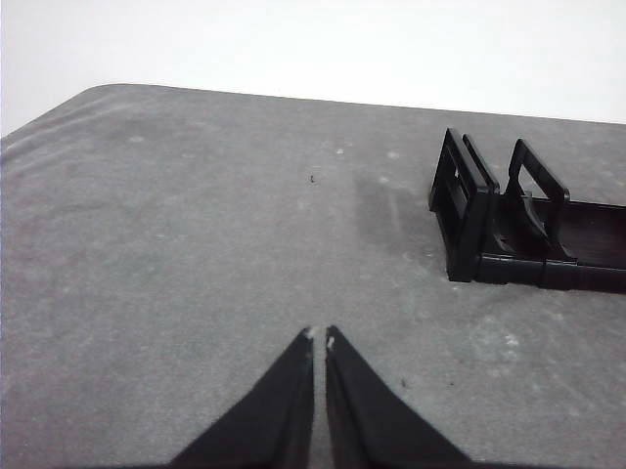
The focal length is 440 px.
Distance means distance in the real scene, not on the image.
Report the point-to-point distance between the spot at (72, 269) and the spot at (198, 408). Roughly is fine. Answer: 0.16 m
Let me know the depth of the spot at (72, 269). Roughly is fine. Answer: 0.32 m
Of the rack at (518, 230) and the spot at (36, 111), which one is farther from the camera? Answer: The spot at (36, 111)
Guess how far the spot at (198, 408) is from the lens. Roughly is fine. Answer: 0.23 m
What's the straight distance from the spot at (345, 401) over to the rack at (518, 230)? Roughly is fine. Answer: 0.35 m
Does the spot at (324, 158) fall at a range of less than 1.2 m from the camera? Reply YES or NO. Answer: YES
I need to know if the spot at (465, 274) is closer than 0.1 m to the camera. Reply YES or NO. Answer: NO
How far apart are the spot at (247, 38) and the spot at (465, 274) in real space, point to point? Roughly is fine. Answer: 0.50 m
